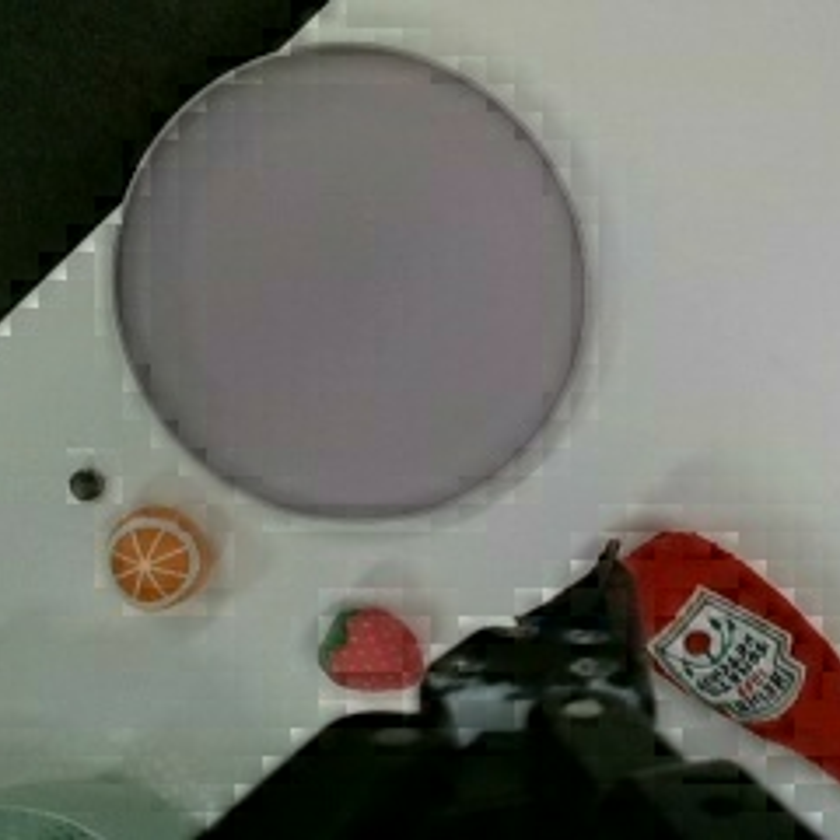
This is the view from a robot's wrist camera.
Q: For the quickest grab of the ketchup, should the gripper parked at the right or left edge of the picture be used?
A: right
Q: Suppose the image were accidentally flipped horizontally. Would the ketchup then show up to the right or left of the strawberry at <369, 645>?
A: left
